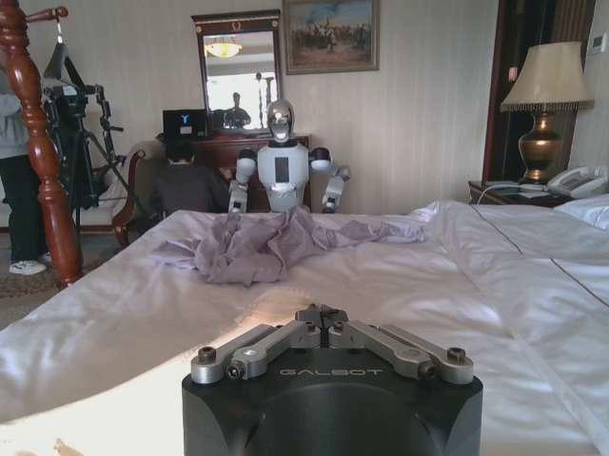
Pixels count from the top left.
Prompt: Distance of point [241, 68] relative to point [509, 408]? I need it in m.
Response: 3.29

Prompt: How much farther from the camera is point [241, 68] than point [145, 249]? I need it in m.
Response: 2.00

Prompt: whats closer to the camera point [233, 73] or point [329, 267]
Response: point [329, 267]

Prompt: Depth of point [509, 408] from the viewer? I need it in m.
Response: 0.51

Prompt: Where along the depth axis is point [53, 183], counting from the camera? I need it in m.
Response: 1.21

Prompt: What is the distance between the camera and point [176, 324]? I need it in m.
Response: 0.75

Prompt: Point [329, 267] from point [145, 249], distance? I need it in m.
Response: 0.63

